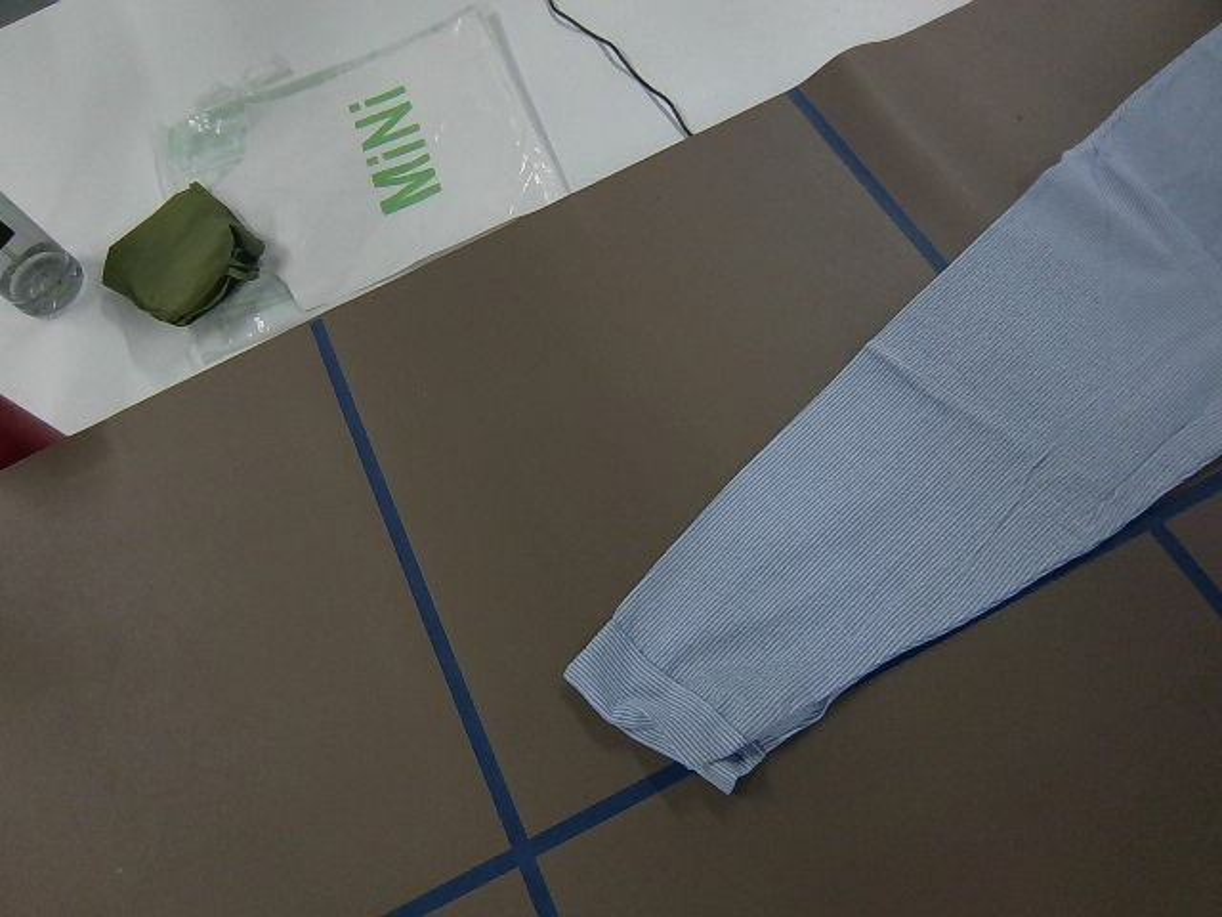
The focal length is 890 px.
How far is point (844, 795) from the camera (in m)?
0.472
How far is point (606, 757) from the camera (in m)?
0.496
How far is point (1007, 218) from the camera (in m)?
0.601
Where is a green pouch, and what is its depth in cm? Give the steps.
Position in the image: (184, 258)
Edges: (133, 302), (236, 219)
Span in the image = sqrt((236 - 133)^2 + (302 - 219)^2) = 132 px
True span ≈ 11.3 cm
Distance = focal length * true span / span in the image = 890 * 11.3 / 132 = 76.2 cm
